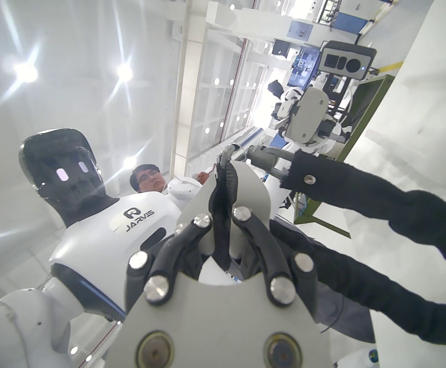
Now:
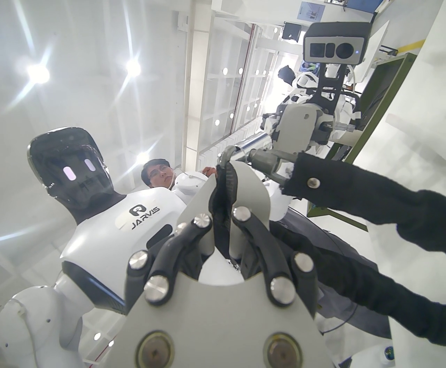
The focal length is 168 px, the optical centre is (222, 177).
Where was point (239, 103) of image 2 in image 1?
[229, 112]
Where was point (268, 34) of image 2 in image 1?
[258, 49]
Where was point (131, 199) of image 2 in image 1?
[125, 202]
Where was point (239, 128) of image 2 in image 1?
[229, 137]
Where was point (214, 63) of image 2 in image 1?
[206, 73]
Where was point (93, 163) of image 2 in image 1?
[87, 165]
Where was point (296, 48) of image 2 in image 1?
[285, 63]
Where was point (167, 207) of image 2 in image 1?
[162, 211]
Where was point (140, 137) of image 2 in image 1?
[129, 141]
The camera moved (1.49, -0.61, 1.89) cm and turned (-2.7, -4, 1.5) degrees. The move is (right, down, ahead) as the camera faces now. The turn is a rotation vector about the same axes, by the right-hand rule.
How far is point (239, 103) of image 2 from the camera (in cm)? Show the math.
Same point in image 1: (229, 112)
Lens distortion: small
Corrected for the turn = (229, 112) rotated by (2.7, 4, -1.5) degrees = (239, 102)
Shift in y = 102 - 103 = -1 px, too small to triangulate
Depth ≈ 624.1 cm
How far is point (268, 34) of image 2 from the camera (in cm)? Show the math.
Same point in image 1: (258, 49)
Lens distortion: too large to triangulate
Depth ≈ 545.2 cm
